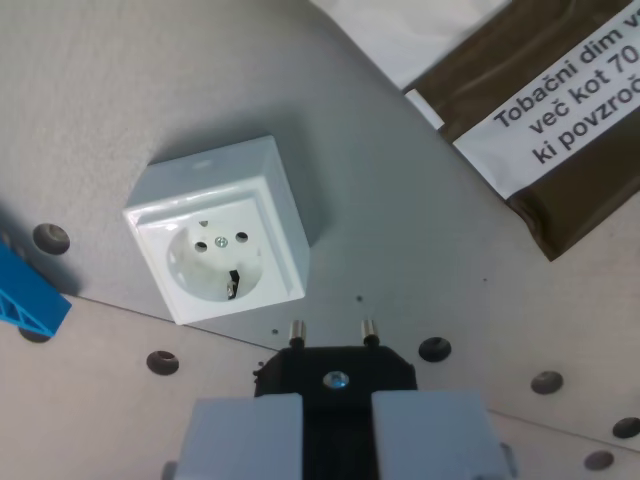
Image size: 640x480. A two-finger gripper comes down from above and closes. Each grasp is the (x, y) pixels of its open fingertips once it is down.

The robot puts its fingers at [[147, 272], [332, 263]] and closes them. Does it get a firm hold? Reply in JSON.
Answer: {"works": true}

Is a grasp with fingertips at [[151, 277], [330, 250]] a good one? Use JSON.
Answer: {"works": true}

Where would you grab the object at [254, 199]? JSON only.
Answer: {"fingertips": [[122, 198], [317, 228]]}

